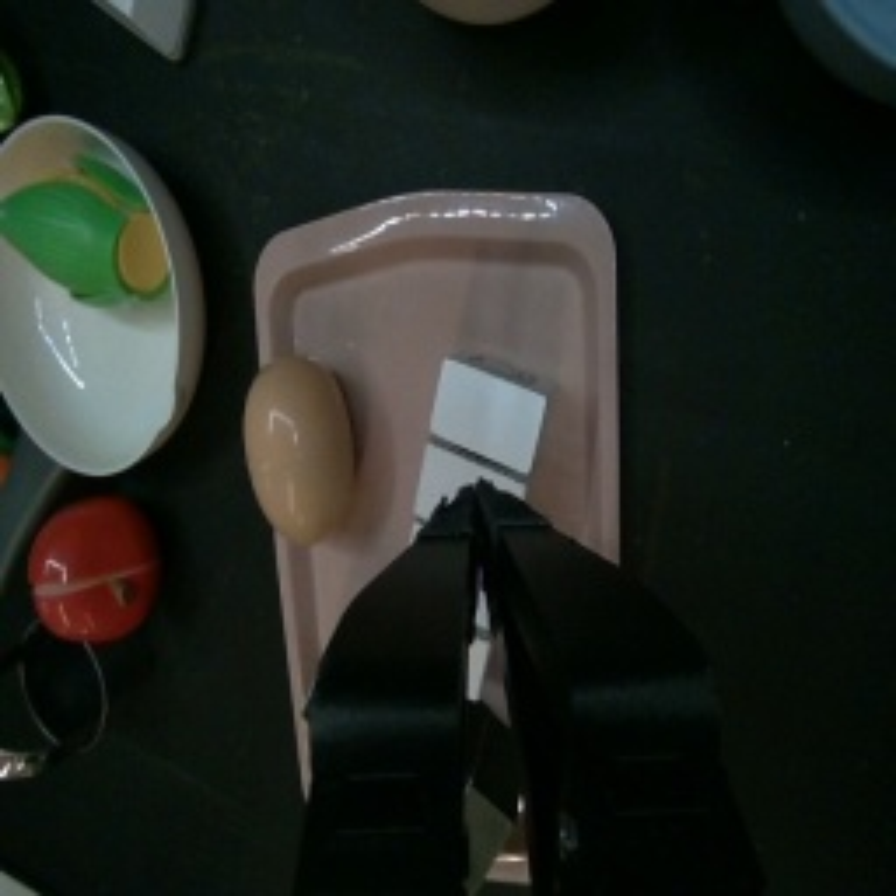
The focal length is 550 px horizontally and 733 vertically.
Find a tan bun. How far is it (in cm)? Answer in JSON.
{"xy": [302, 446], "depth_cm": 22.1}
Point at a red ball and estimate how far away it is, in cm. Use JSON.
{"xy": [92, 561], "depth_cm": 26.3}
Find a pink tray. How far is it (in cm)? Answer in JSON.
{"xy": [439, 232], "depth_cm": 21.6}
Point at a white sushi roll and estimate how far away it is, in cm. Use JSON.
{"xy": [488, 421], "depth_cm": 19.6}
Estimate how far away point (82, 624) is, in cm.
26.1
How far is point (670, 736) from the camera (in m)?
0.071
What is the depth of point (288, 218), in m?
0.247
